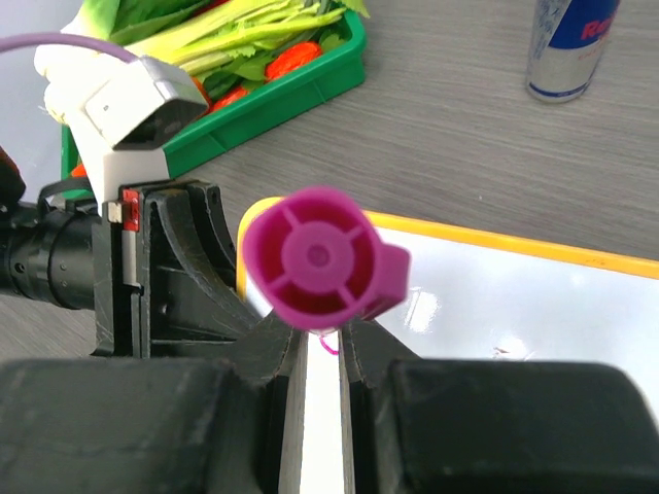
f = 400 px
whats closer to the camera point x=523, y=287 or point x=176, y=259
point x=523, y=287
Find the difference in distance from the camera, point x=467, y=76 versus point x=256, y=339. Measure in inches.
11.6
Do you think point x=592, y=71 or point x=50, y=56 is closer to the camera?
point x=592, y=71
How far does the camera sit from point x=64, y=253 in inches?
8.2
